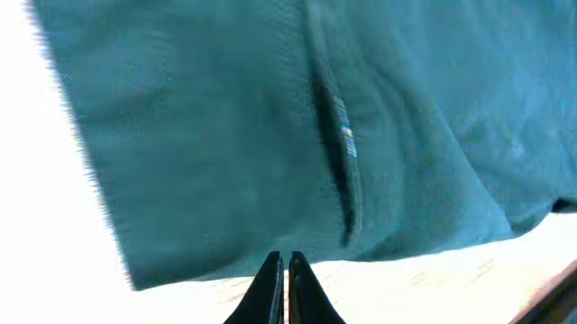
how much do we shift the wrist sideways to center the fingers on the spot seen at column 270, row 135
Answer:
Left: 0.8 centimetres.
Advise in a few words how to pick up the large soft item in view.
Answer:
Pinch a raised fold, lift gently
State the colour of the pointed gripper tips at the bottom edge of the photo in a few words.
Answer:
Black
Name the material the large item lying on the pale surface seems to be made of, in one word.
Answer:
Fabric
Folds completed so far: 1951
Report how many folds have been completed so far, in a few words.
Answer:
1951 folds
